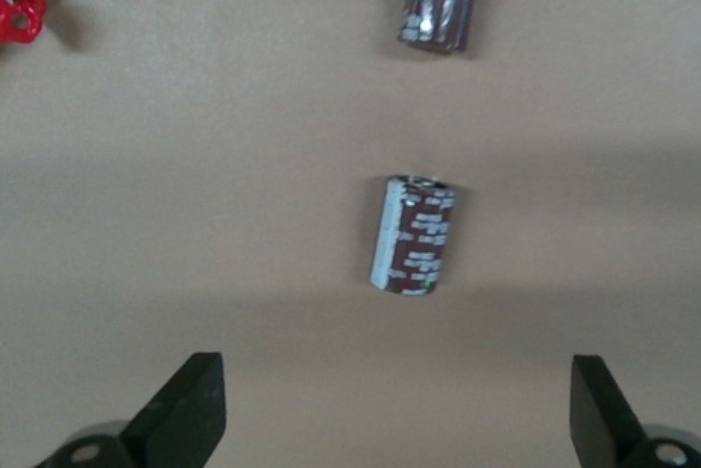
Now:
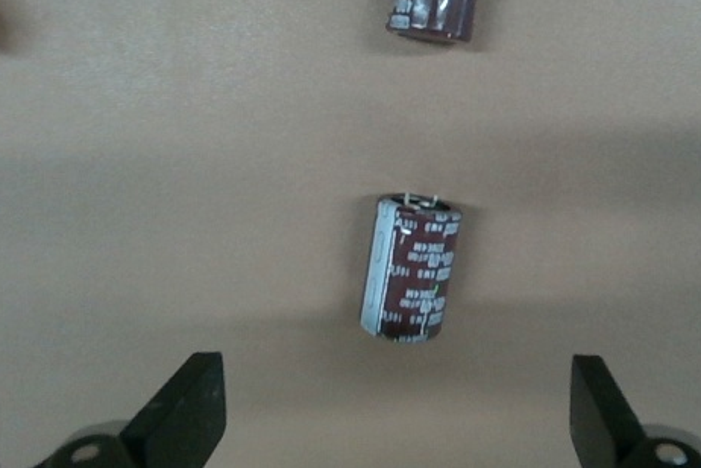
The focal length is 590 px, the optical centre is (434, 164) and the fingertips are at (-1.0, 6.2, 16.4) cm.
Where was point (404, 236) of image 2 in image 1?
[409, 207]
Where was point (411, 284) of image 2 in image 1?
[414, 248]
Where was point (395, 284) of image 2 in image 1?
[400, 247]
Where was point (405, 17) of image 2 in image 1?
[414, 31]
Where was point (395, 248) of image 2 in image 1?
[401, 217]
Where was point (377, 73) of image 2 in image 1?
[387, 75]
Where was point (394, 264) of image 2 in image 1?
[400, 231]
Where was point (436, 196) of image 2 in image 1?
[434, 178]
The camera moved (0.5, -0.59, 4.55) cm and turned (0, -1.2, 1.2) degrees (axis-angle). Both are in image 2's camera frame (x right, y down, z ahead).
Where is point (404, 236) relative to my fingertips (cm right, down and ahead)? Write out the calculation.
In image 1: (409, 207)
Lens distortion: small
Without the rotation = (409, 207) rotated by (0, 1.2, -1.2) degrees = (422, 207)
Parallax in y = 207 - 236 = -29 px
Pixels from centre = 207 - 164 = 43 px
Depth = (focal length * move down - pixels from centre * move ahead) / parallax = (590 * (-0.59) - 43 * 4.55) / (-29) = (-348.1 - 195.65) / (-29) = -543.75 / (-29) = 18.8 cm
Right of the camera = (x - centre x) * depth / focal length = (404 - 434) * 18.8 / 590 = -1.0 cm
Down from the camera = (y - centre y) * depth / focal length = (236 - 164) * 18.8 / 590 = 2.3 cm
Offset = (right, down, depth) - fingertips = (-1.0, 2.3, 18.8) - (-1.0, 6.2, 16.4) = (0.0, -3.9, 2.4) cm
Between the fingers? no
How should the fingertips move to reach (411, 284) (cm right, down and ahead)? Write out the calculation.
In image 1: (414, 248)
Lens distortion: small
Without the rotation = (414, 248) rotated by (0, 1.2, -1.2) degrees = (428, 248)
Parallax in y = 248 - 284 = -36 px
Pixels from centre = 248 - 164 = 84 px
Depth = (focal length * move down - pixels from centre * move ahead) / parallax = (590 * (-0.59) - 84 * 4.55) / (-36) = (-348.1 - 382.2) / (-36) = -730.3 / (-36) = 20.3 cm
Right of the camera = (x - centre x) * depth / focal length = (411 - 434) * 20.3 / 590 = -0.8 cm
Down from the camera = (y - centre y) * depth / focal length = (284 - 164) * 20.3 / 590 = 4.1 cm
Offset = (right, down, depth) - fingertips = (-0.8, 4.1, 20.3) - (-1.0, 6.2, 16.4) = (0.2, -2.1, 3.9) cm
Between the fingers? no
